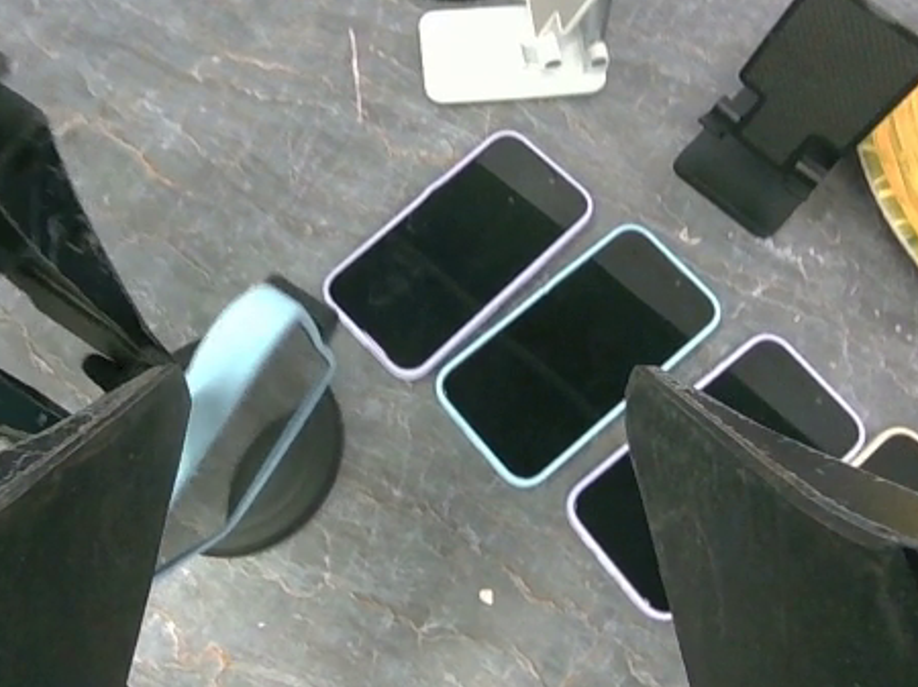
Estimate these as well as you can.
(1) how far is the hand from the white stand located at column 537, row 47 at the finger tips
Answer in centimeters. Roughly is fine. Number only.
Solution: 34
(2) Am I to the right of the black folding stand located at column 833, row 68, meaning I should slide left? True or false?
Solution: False
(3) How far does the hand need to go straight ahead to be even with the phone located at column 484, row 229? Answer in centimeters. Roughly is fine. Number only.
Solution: 23
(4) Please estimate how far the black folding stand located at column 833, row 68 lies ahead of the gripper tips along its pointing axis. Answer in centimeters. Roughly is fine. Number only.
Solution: 24
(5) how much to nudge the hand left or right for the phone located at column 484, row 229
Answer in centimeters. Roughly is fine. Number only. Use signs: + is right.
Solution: 4
